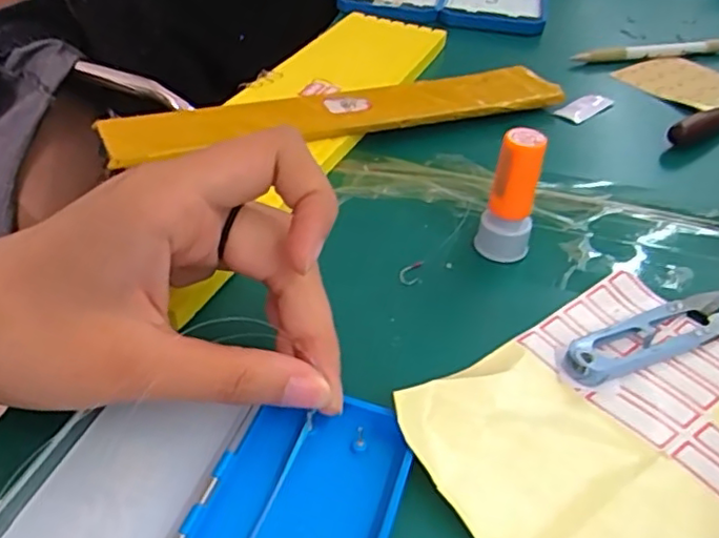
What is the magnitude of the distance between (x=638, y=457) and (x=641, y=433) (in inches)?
0.44

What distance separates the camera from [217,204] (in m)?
0.199

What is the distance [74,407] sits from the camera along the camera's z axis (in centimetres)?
20.8

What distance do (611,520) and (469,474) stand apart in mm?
45

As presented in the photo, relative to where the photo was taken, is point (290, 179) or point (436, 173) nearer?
point (290, 179)

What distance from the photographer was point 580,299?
29.1cm

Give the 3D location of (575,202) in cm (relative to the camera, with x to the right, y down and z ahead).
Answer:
(11.3, -3.5, 34.8)

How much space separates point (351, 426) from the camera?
0.226 metres

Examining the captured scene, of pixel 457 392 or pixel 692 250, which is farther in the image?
pixel 692 250

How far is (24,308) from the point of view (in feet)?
0.633

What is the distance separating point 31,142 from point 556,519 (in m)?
0.773

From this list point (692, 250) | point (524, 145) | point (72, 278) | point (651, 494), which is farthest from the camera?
point (692, 250)

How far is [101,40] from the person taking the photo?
2.657 feet

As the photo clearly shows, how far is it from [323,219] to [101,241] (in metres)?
0.065

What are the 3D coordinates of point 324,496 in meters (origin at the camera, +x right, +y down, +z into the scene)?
(-0.011, 0.072, 0.208)

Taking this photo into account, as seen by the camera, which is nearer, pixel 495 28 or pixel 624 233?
pixel 624 233

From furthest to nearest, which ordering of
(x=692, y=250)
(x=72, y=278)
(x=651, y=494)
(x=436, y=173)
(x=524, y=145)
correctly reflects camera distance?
(x=436, y=173), (x=692, y=250), (x=524, y=145), (x=651, y=494), (x=72, y=278)

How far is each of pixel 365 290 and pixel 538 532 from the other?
12.4cm

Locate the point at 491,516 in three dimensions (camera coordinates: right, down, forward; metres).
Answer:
(0.040, 0.076, 0.204)

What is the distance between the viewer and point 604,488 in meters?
0.217

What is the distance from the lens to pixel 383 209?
34.3 centimetres

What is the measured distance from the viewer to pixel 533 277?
0.306 m

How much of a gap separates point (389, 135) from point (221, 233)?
0.670 feet
